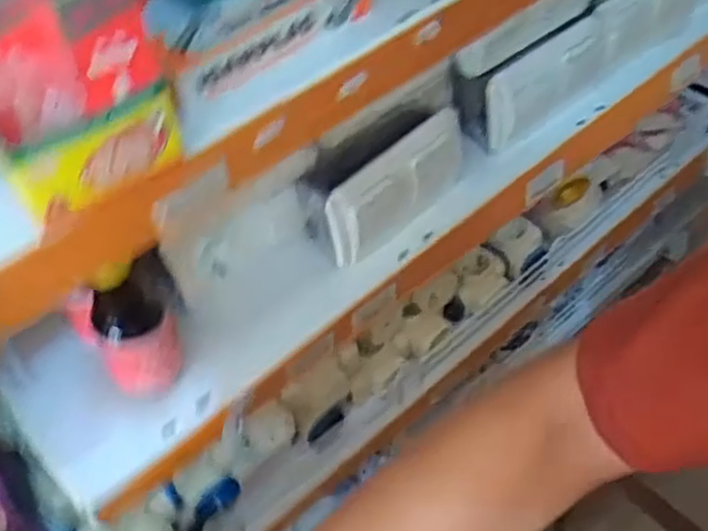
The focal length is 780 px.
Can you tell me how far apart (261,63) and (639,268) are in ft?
3.228

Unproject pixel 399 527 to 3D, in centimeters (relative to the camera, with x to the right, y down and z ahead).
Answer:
(2.2, 12.6, 37.3)

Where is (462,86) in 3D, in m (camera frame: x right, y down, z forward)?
(0.099, -0.163, 0.711)

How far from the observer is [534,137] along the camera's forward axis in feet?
2.587

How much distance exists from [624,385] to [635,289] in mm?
1021

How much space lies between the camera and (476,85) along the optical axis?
726 millimetres

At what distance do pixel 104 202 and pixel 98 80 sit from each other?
6.1 cm

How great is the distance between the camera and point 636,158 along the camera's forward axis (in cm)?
105.4

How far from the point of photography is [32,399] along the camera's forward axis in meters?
0.589

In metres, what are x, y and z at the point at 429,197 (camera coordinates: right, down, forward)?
(0.068, -0.062, 0.708)

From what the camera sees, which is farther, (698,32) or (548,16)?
(698,32)

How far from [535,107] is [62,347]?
1.579 ft

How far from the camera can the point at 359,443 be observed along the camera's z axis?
830 mm

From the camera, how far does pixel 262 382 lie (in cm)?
60.1

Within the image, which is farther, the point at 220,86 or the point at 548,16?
the point at 548,16

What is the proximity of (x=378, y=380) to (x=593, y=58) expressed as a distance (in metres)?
0.403

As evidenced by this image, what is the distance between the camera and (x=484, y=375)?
3.414 ft

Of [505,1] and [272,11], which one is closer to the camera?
[272,11]

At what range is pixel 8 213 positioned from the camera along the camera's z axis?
1.373 ft

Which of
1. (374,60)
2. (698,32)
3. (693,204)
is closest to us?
(374,60)

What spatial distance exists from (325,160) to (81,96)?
328 millimetres

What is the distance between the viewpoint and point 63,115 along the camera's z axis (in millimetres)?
343

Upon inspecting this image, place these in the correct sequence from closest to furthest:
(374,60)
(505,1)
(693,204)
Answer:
(374,60), (505,1), (693,204)
